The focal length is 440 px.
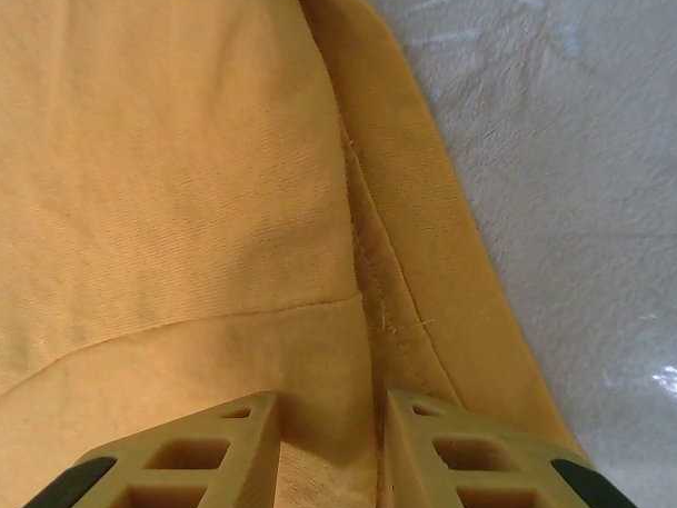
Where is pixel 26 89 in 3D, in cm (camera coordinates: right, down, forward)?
(-7.2, -3.8, 9.8)

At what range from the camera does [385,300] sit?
0.088 meters

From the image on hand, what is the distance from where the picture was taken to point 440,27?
0.249ft

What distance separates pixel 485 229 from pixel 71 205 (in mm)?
91

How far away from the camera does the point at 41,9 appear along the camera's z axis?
0.094 meters

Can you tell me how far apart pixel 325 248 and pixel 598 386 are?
0.058 m

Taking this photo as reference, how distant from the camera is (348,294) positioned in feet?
0.279

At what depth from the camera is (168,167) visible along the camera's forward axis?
90 millimetres

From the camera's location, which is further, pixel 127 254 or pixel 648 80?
pixel 127 254

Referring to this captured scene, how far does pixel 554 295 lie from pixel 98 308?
9.8cm

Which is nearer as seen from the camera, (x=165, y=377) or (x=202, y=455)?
(x=202, y=455)

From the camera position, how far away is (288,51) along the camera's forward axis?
0.077 meters

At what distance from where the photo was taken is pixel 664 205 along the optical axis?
7.2 cm

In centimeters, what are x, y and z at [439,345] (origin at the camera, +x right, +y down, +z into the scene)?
(2.0, 1.8, 8.8)

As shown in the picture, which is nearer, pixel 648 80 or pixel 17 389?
pixel 648 80

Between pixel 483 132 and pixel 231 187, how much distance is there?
48mm

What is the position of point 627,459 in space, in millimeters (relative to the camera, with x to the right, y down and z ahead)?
(56, 40, 85)

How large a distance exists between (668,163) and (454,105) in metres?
0.035

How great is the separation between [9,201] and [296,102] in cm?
7.8

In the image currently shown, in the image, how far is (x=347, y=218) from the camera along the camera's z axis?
83 millimetres

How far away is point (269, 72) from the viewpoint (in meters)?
0.078
